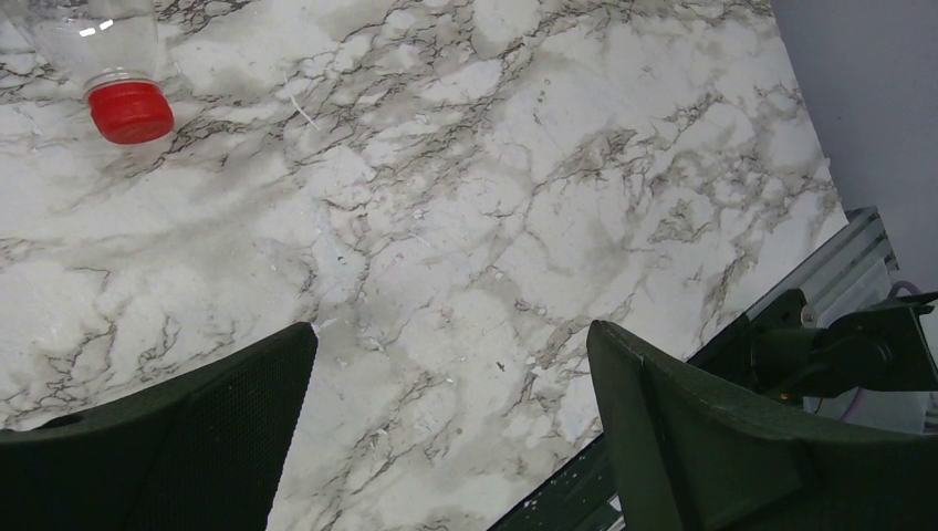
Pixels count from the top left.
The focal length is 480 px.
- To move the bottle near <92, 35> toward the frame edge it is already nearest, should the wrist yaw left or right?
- Right
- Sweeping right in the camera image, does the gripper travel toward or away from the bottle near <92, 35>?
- Away from
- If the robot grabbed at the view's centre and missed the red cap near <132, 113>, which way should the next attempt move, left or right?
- Left
